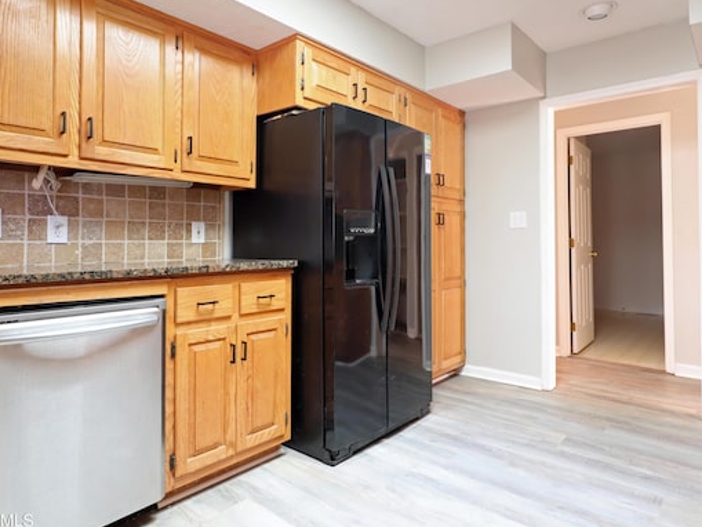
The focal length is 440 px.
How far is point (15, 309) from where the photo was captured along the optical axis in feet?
4.46

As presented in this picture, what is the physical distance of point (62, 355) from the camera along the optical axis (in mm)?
1428

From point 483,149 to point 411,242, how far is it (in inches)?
58.5

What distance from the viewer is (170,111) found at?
2.05 m

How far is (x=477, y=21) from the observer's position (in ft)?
9.19

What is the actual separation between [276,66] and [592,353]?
156 inches

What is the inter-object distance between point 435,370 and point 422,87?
2.08 metres

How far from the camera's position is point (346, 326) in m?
2.19

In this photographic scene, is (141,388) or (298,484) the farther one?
(298,484)

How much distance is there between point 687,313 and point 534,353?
1.47 meters

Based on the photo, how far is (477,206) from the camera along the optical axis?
363 centimetres

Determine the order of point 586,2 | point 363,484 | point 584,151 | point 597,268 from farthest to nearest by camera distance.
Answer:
1. point 597,268
2. point 584,151
3. point 586,2
4. point 363,484

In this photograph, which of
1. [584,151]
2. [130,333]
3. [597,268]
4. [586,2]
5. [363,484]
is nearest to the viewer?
[130,333]

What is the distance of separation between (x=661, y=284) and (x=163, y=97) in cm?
764

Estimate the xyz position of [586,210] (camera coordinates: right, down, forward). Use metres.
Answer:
(2.54, -0.58, 4.75)

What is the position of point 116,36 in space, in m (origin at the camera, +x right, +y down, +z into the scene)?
(-1.01, -0.98, 1.87)

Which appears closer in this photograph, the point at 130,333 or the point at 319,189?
the point at 130,333

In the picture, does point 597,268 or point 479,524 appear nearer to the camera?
point 479,524

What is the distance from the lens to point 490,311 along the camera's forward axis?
3573 mm

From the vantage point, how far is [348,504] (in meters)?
1.84

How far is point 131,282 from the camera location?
161 centimetres

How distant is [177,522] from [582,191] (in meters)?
4.57

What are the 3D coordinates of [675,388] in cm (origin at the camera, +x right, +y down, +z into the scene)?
(242, 93, 333)
